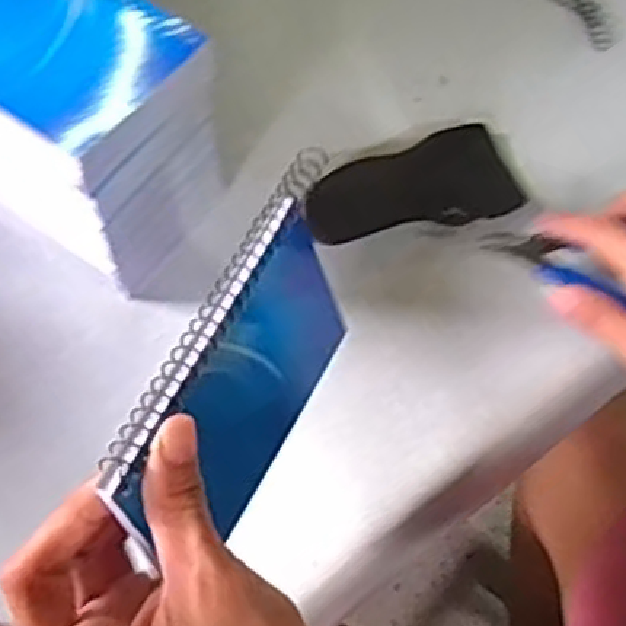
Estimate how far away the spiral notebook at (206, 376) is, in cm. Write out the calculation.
Edges: (329, 156), (109, 508)
Physical span ≈ 15.4 cm
Span in the image = √((329 - 109)² + (508 - 156)²) = 415 px
Focal length ≈ 880 px
Distance = focal length × physical span / span in the image = 880 × 15.4 / 415 = 32.7 cm
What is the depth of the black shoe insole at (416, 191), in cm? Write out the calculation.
Edges: (304, 214), (510, 168)
Physical span ≈ 11.8 cm
Span in the image = √((510 - 304)² + (214 - 168)²) = 211 px
Distance = focal length × physical span / span in the image = 880 × 11.8 / 211 = 49.2 cm
